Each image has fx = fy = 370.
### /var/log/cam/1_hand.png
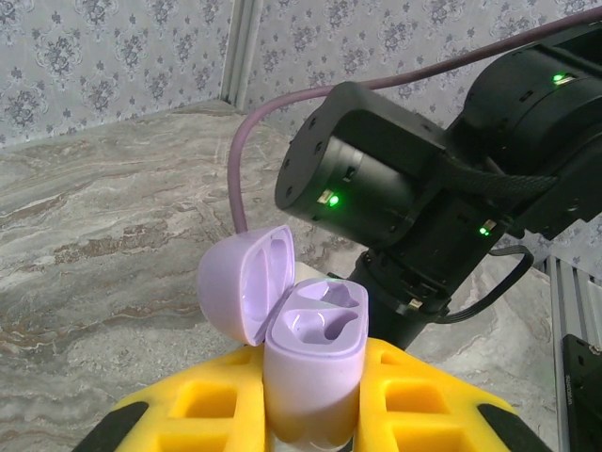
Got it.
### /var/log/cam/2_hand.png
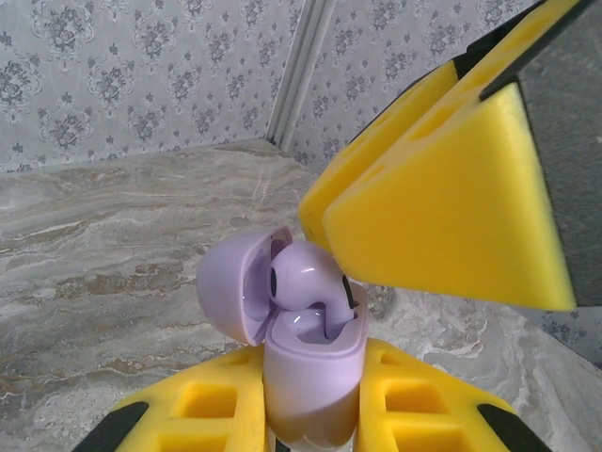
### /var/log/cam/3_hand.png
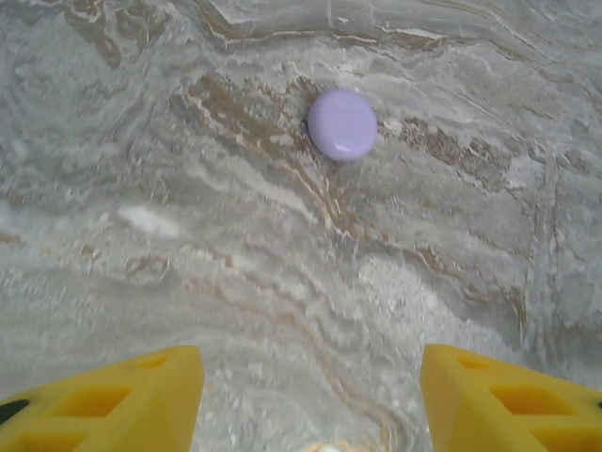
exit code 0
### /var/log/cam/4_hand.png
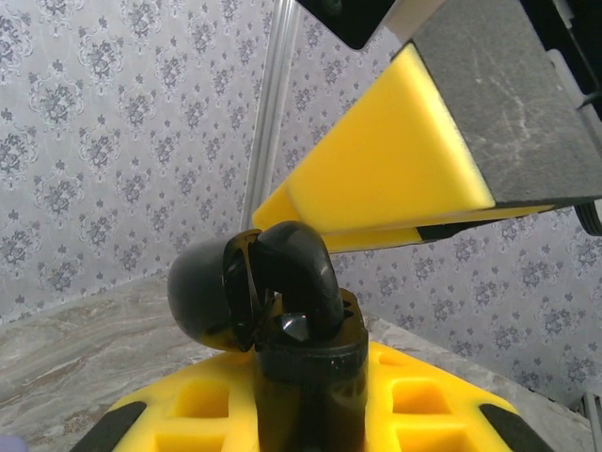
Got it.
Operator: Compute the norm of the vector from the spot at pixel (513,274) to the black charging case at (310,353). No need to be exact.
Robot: Looks like 27 in.
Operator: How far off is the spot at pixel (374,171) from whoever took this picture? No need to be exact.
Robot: Close to 3 in.
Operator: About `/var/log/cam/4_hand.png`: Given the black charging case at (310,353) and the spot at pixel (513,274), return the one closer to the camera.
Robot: The black charging case at (310,353), it seems.
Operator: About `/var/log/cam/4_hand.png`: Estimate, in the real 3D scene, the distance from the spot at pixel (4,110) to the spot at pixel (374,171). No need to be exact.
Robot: 21 in or so.
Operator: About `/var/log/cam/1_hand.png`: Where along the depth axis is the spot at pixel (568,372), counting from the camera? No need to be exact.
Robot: 17 in or so.
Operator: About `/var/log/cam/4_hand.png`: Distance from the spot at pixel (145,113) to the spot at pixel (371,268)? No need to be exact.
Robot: I'd say 20 in.
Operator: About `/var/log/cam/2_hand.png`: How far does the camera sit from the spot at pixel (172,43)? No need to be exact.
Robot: Close to 21 in.
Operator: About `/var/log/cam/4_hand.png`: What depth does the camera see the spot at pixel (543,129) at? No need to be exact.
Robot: The spot at pixel (543,129) sits about 3 in away.
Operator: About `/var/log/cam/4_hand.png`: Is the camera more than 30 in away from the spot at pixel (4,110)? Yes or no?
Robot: No
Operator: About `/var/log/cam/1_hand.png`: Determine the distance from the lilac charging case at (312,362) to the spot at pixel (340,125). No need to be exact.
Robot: 5 in or so.
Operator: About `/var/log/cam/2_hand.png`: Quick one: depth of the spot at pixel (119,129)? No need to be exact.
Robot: Close to 22 in.
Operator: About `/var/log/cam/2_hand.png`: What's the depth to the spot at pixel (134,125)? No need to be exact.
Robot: Around 22 in.
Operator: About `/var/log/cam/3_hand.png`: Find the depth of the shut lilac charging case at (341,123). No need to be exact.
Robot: About 10 in.
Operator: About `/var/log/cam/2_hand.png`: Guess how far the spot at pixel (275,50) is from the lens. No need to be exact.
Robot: Depth: 28 in.
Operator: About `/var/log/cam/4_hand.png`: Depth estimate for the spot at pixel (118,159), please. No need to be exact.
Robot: Around 23 in.
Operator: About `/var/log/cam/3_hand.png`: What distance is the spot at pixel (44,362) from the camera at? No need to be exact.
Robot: Maybe 7 in.
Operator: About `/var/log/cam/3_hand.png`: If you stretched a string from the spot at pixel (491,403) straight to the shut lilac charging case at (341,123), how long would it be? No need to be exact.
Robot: About 8 in, straight-line.
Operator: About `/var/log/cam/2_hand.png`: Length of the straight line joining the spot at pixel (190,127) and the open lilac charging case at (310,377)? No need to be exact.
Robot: Looks like 26 in.
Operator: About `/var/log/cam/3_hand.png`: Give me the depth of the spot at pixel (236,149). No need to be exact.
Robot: Close to 9 in.
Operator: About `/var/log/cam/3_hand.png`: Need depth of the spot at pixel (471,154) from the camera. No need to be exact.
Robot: 12 in from the camera.
